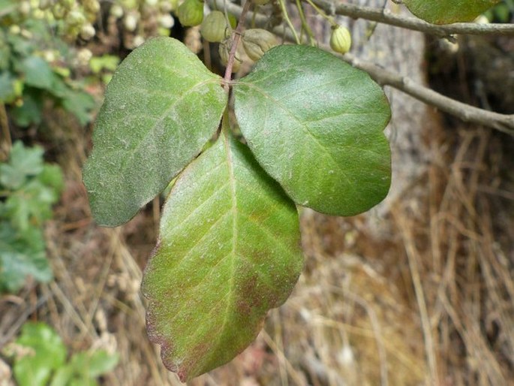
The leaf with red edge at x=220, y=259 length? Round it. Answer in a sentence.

The length of the leaf with red edge at x=220, y=259 is about 0.05 meters.

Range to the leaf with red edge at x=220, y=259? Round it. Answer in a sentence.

The camera's distance to the leaf with red edge at x=220, y=259 comes out to 0.16 meters.

